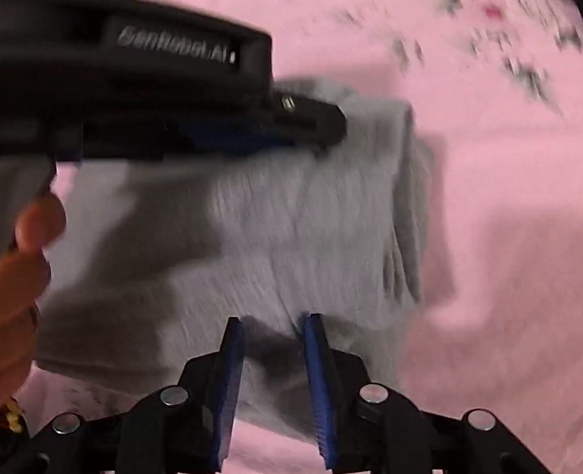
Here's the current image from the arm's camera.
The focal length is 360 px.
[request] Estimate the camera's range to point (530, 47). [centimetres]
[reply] Around 22.1 cm.
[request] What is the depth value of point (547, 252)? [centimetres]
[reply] Somewhere near 16.5 cm.
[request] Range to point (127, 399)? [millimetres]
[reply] Somewhere near 205 mm.
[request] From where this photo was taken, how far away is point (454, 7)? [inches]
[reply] It's about 10.2 in away.
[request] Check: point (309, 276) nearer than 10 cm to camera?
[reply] no
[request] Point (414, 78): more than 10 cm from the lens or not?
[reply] yes
